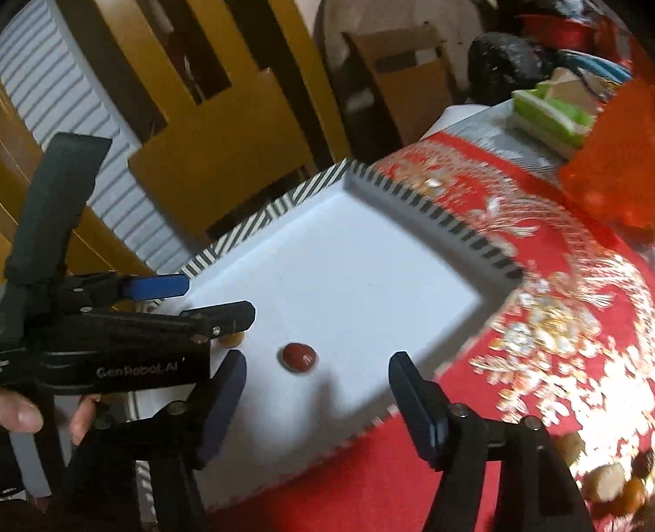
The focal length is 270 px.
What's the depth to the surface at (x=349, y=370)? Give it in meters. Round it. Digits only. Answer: 0.18
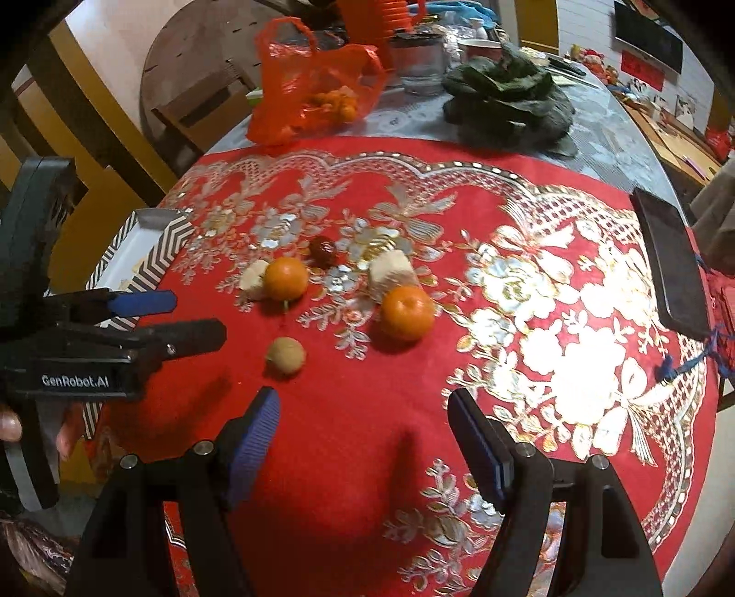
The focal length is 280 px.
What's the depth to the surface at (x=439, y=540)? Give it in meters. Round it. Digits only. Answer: 0.12
